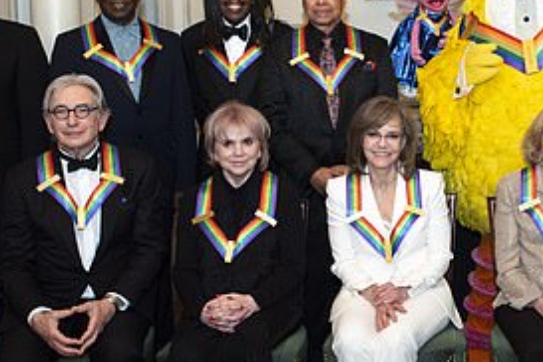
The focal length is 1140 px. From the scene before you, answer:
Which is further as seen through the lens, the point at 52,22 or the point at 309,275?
the point at 52,22

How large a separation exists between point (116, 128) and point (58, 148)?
526mm

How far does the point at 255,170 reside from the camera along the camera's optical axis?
3.60 meters

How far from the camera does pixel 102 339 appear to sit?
3440mm

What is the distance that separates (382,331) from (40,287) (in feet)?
3.51

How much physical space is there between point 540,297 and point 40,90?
1.90m

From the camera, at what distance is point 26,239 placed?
3.58m

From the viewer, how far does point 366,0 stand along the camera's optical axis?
20.4 feet

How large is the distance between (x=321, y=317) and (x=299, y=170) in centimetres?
52

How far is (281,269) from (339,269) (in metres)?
0.18

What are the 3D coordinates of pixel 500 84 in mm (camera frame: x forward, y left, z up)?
(3649, -740, 313)

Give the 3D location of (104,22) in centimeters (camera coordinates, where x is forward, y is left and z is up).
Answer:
(418, 59, 57)

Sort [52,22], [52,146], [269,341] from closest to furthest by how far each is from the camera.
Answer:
[269,341]
[52,146]
[52,22]

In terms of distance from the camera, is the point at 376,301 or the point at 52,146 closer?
the point at 376,301

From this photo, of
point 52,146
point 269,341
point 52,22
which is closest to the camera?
point 269,341

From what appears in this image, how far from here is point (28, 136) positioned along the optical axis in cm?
409

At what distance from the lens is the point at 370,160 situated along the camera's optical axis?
138 inches

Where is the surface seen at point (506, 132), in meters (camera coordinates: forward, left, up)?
(3.62, -0.75, 0.16)

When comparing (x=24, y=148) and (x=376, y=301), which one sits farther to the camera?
(x=24, y=148)

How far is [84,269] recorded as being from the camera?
358 centimetres

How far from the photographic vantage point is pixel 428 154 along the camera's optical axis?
392cm

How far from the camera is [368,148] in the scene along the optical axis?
347 centimetres

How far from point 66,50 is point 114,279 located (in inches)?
38.6
